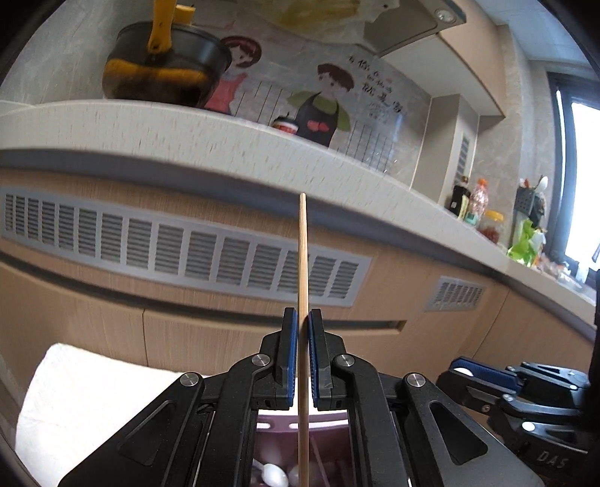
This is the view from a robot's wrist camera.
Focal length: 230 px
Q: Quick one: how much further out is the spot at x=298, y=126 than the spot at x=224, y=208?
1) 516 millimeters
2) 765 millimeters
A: 1
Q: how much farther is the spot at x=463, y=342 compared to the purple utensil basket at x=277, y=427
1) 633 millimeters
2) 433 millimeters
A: 2
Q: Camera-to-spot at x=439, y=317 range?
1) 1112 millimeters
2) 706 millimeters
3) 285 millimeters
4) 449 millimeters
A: 4
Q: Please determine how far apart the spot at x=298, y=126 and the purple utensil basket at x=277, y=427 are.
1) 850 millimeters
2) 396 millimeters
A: 1
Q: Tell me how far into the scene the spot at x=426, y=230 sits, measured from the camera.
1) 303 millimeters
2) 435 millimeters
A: 1
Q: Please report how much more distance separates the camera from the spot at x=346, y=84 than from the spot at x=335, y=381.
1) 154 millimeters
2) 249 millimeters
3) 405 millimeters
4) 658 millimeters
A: 4
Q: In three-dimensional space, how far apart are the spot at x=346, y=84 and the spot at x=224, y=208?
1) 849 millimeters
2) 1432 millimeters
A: 1
